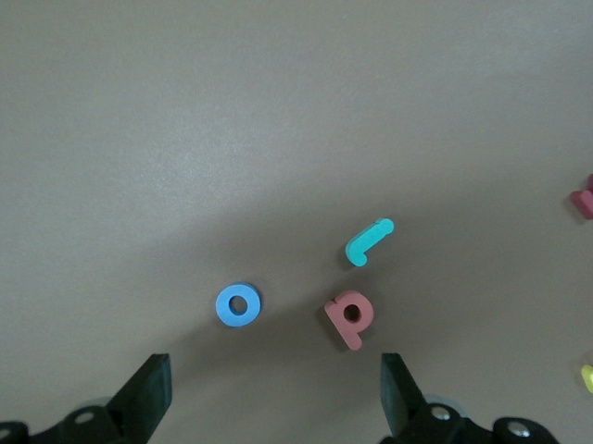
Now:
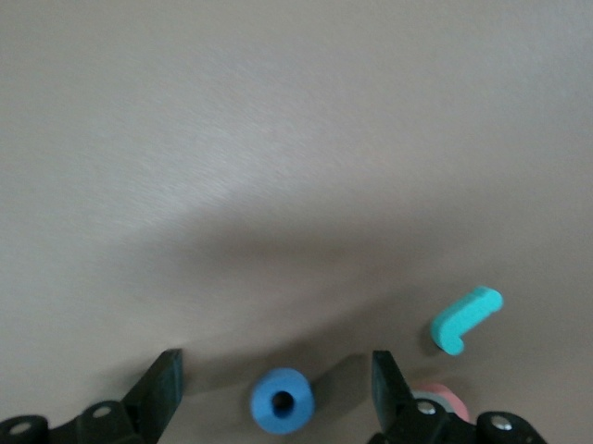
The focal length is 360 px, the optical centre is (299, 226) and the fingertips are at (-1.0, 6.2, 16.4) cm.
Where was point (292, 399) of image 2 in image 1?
[244, 301]
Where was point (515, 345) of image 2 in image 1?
[406, 258]
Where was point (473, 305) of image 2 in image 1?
[373, 230]
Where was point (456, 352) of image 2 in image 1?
[362, 264]
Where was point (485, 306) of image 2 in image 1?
[381, 230]
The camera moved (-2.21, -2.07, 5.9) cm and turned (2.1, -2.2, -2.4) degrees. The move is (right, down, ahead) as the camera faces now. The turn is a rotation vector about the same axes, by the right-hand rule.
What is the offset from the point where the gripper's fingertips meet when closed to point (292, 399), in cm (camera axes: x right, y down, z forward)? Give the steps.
Match in image 1: (244, 301)
Lens distortion: small
Corrected for the turn = (244, 301) rotated by (-2.1, 2.2, 2.4) degrees = (254, 312)
Parallax in y = 312 - 399 = -87 px
Pixels from centre = 312 - 226 = 86 px
Depth = (focal length × move down - pixels from centre × move ahead) / parallax = (360 × (-2.07) - 86 × 5.9) / (-87) = (-745.2 - 507.4) / (-87) = -1252.6 / (-87) = 14.4 cm
Right of the camera = (x - centre x) × depth / focal length = (292 - 299) × 14.4 / 360 = -0.3 cm
Down from the camera = (y - centre y) × depth / focal length = (399 - 226) × 14.4 / 360 = 6.9 cm
From the fingertips = (right, down, depth) - fingertips = (-0.3, 6.9, 14.4) - (-1.0, 6.2, 16.4) = (0.7, 0.7, -2.0) cm
Between the fingers? yes
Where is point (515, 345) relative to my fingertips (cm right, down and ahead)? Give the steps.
Match in image 1: (406, 258)
Lens distortion: small
Corrected for the turn = (406, 258) rotated by (-2.1, 2.2, 2.4) degrees = (420, 277)
Parallax in x = 420 - 515 = -95 px
Pixels from centre = 420 - 299 = 121 px
Depth = (focal length × move right - pixels from centre × move ahead) / parallax = (360 × (-2.21) - 121 × 5.9) / (-95) = (-795.6 - 713.9) / (-95) = -1509.5 / (-95) = 15.9 cm
Right of the camera ≈ 9.7 cm
Down from the camera ≈ 5.3 cm
From the fingertips = (right, down, depth) - fingertips = (9.7, 5.3, 15.9) - (-1.0, 6.2, 16.4) = (10.7, -0.9, -0.5) cm
Between the fingers? no
